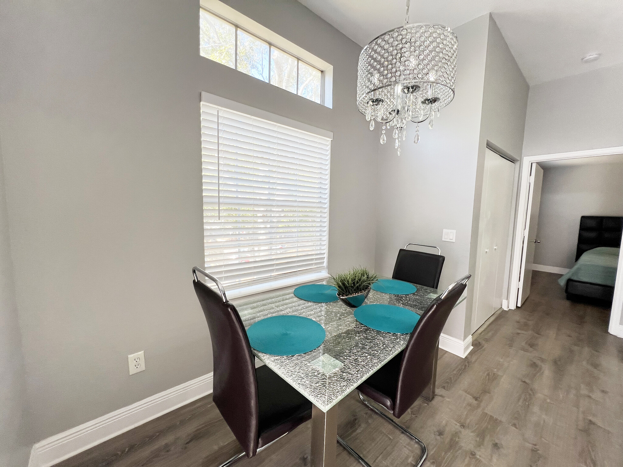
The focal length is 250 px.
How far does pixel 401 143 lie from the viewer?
2635mm

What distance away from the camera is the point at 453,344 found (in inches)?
91.4

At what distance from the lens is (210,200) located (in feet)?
5.41

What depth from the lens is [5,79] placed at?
3.39 ft

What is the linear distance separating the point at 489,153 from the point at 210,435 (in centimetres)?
315

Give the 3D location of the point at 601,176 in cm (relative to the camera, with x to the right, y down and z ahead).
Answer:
(548, -108, 474)

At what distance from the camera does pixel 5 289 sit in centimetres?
100

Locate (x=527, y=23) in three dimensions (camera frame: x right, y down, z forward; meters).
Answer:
(1.80, -1.76, 2.09)

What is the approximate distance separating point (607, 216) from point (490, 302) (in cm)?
406

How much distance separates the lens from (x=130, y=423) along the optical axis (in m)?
1.44

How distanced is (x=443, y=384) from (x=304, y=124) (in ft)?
7.61

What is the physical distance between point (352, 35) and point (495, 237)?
2.57m

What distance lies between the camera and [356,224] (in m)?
2.67

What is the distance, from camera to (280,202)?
6.63 ft

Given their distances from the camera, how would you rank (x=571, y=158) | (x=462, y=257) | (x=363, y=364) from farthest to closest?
(x=571, y=158)
(x=462, y=257)
(x=363, y=364)

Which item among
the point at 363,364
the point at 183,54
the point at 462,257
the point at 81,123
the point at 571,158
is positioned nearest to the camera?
the point at 363,364

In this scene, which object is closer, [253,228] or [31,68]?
[31,68]

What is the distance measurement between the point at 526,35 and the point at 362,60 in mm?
1996

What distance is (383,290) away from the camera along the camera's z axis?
5.78 feet

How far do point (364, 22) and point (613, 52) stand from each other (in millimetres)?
2413

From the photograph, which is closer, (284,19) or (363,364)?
(363,364)

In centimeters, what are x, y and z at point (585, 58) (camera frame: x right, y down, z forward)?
(270, -173, 247)
